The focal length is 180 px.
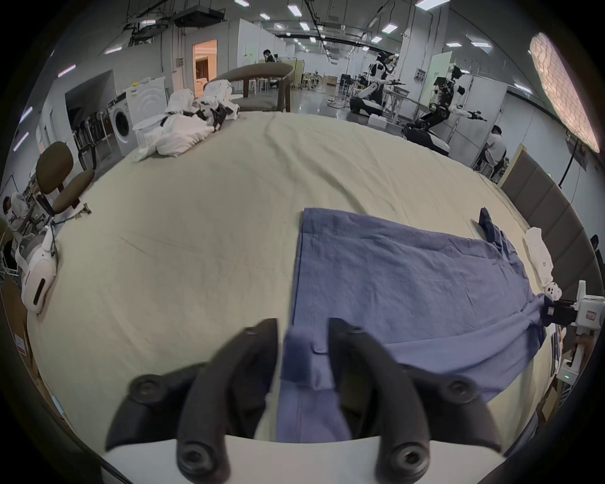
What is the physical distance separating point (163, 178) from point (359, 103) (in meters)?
3.888

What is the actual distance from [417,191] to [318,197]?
0.261 meters

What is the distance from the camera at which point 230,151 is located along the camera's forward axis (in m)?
0.383

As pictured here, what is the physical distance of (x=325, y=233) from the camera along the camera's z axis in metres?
0.241

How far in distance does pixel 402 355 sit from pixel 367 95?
4.207m

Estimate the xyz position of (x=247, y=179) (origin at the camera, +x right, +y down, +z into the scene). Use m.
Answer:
(-0.104, -0.118, 0.309)

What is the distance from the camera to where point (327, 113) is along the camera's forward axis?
2719 mm

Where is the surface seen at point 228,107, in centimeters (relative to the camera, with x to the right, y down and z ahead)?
(-30.6, -55.7, 55.7)

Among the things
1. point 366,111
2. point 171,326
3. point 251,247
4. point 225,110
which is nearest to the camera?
point 171,326

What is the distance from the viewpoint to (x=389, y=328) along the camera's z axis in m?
0.168

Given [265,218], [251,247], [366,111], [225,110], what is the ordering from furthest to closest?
[366,111] > [225,110] > [265,218] > [251,247]

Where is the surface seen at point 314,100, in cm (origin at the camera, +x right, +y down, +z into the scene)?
(30.5, -358.5, 358.1)

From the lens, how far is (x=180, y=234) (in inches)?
8.69

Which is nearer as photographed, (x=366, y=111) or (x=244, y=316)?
(x=244, y=316)

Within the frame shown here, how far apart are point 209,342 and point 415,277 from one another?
0.862 feet

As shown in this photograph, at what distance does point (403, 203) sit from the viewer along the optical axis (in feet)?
1.037

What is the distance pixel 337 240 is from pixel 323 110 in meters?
3.764

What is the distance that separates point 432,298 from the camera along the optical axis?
0.194 meters

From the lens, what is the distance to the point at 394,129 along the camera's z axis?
8.616ft

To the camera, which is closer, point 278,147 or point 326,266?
point 326,266

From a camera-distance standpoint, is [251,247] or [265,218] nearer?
[251,247]

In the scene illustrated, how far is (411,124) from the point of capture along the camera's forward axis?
6.079ft

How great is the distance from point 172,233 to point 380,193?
37.1cm
